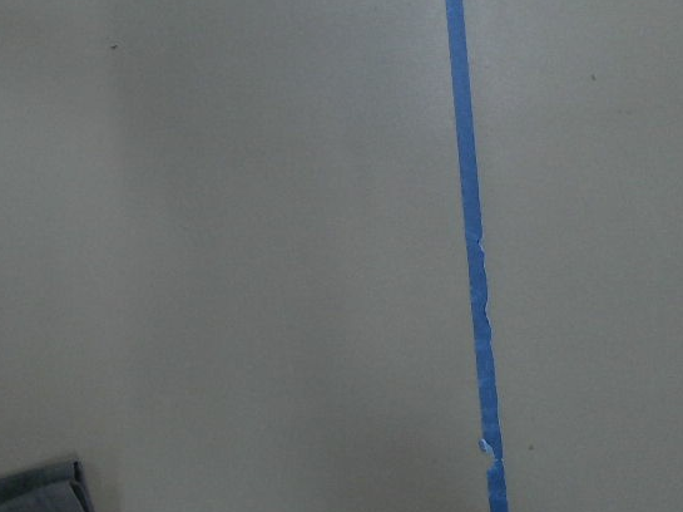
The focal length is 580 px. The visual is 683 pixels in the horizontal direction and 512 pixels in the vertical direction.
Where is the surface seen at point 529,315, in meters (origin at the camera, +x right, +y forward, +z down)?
(0.109, 0.338, 0.034)

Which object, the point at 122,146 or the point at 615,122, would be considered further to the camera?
the point at 122,146

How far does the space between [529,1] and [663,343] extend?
0.213 meters

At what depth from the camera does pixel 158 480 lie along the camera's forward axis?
0.352 m

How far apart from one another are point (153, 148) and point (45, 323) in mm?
130

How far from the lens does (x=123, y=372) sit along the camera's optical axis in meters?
0.357

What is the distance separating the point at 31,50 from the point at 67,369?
209mm

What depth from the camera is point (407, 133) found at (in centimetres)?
35.0

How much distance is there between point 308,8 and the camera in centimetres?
36.0

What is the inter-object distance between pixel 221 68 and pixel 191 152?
5.6cm

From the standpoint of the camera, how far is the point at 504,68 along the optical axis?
0.347 metres

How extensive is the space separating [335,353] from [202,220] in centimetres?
11.6

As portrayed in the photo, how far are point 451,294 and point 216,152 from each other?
6.63 inches

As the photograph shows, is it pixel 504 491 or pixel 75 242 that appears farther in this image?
pixel 75 242

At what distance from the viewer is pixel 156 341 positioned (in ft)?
1.170

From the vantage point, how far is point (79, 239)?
36.5 cm

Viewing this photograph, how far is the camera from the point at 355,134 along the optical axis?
1.158 ft

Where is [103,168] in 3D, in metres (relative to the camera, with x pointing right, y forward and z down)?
(-0.152, 0.366, -0.056)

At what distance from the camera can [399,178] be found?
349 millimetres

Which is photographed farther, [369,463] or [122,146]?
[122,146]

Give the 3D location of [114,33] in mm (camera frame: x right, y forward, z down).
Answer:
(-146, 370, -144)
